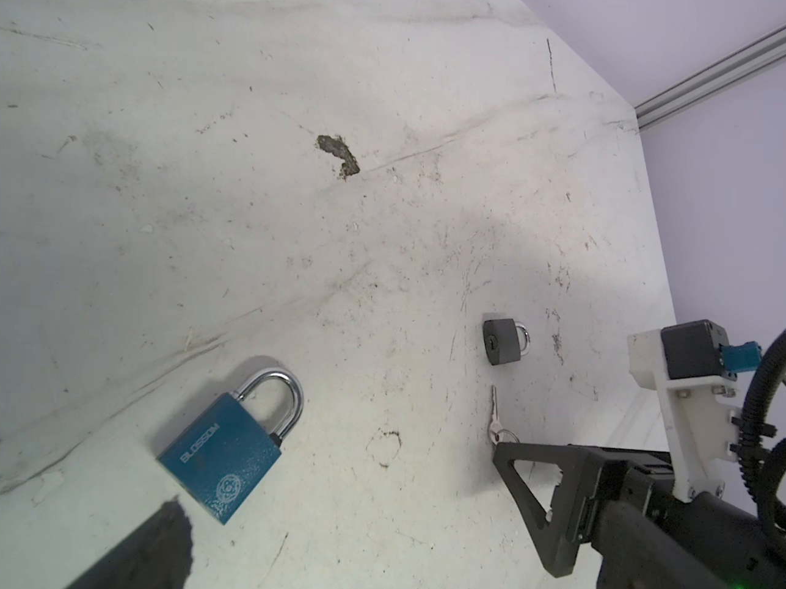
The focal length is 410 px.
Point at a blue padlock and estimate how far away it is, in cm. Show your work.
Pixel: (223, 451)
Edge pixels: (211, 404), (272, 465)
Span in pixels = sqrt((272 - 211)**2 + (465 - 404)**2) = 86 px
Actual span ~ 3.7 cm
Distance = focal length * actual span / span in pixels = 410 * 3.7 / 86 = 17.6 cm
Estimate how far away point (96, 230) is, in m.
0.170
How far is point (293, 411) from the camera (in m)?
0.200
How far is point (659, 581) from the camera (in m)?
0.076
